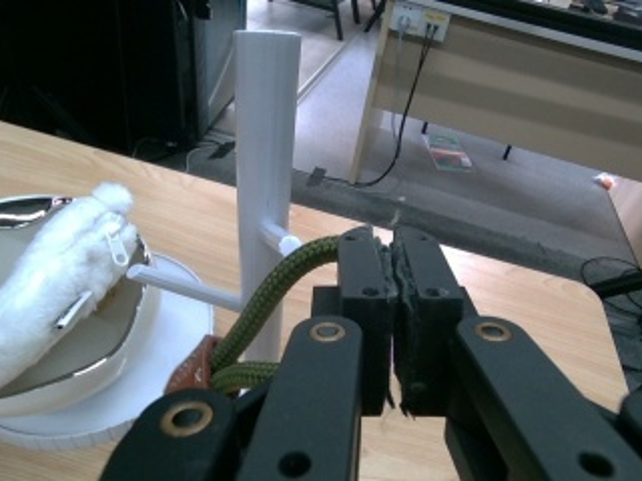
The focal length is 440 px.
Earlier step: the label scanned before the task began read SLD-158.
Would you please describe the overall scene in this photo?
A black gripper is held over a light wooden table, with a green cord looped beside its jaws. On the table are a white stand with an upright post and pegs, and a shiny bowl-like container holding a fluffy white item. Another desk, some cables and a grey floor can be seen in the background.
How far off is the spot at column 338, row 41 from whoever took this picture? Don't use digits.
Two hundred ninety-six centimetres
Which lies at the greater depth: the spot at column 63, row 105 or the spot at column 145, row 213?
The spot at column 63, row 105
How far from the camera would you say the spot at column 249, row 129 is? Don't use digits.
Thirteen centimetres
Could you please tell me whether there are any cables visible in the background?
Yes, there are dark cables visible in the background.
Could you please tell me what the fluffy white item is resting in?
The fluffy white item is resting in a shiny, rounded bowl-like container.
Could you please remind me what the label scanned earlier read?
It read SLD-158.
